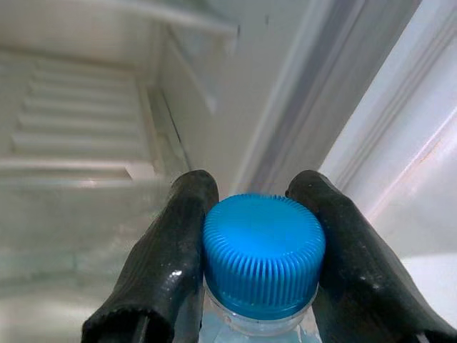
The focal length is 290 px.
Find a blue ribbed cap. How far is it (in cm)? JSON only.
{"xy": [263, 253], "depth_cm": 6.3}
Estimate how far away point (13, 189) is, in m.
0.26
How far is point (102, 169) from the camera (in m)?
0.28
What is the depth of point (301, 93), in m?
0.18
